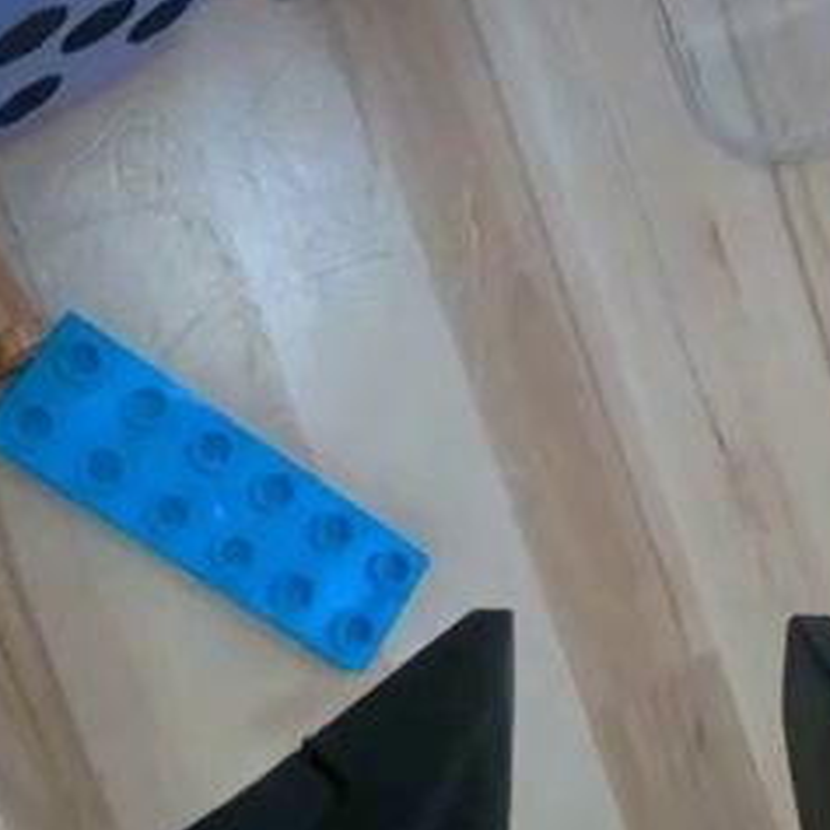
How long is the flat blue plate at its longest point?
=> Approximately 4 inches.
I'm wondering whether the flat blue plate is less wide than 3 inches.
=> Yep
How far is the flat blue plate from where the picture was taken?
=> Around 10 inches.
